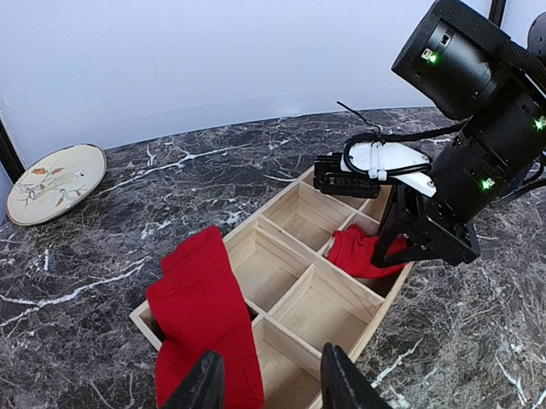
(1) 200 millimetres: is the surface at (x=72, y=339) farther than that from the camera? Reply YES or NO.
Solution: YES
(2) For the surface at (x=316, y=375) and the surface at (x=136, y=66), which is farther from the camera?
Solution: The surface at (x=136, y=66)
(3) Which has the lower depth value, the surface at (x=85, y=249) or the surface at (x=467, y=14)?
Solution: The surface at (x=467, y=14)
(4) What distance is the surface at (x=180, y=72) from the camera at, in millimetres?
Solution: 472 millimetres
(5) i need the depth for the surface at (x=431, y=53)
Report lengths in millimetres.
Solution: 139 millimetres
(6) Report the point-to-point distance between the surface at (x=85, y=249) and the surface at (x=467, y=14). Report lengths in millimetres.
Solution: 442 millimetres
